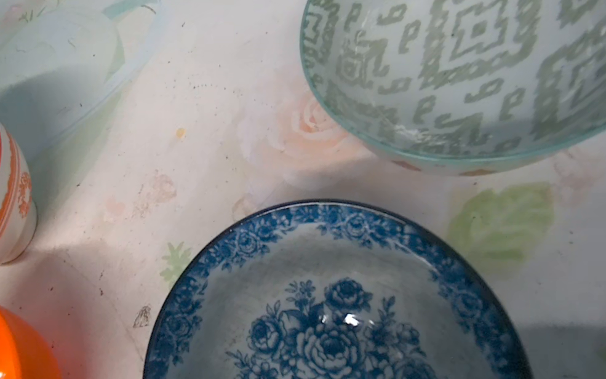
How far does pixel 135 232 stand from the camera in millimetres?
229

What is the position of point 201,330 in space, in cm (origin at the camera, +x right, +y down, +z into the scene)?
(-4.1, 5.3, 16.0)

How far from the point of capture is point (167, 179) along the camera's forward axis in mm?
238

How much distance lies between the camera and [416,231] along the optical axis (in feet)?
0.46

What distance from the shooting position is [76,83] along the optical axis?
0.29 meters

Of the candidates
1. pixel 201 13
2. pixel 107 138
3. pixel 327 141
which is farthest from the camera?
pixel 201 13

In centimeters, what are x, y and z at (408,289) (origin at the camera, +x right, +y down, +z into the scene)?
(3.6, 3.4, 16.0)

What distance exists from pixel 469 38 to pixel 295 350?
0.15 meters

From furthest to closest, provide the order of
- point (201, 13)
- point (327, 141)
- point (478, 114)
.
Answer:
1. point (201, 13)
2. point (327, 141)
3. point (478, 114)

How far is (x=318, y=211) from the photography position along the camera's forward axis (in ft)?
0.50

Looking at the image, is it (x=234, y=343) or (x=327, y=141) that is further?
(x=327, y=141)

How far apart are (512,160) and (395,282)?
5.1cm

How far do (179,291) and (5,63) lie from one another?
31.1cm

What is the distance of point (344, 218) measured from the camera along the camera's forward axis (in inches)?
5.99

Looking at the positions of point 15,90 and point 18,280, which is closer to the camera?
point 18,280

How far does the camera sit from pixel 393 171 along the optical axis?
0.21 meters

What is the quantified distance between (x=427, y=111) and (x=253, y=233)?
0.329ft

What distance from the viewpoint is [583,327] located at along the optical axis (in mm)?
175

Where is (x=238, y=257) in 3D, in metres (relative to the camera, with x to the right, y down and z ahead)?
(-0.026, 0.025, 0.160)

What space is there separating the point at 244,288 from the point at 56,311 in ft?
0.45

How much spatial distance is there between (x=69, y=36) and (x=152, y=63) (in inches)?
3.95

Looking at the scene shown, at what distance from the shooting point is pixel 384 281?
16.6 centimetres

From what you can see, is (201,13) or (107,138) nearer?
(107,138)
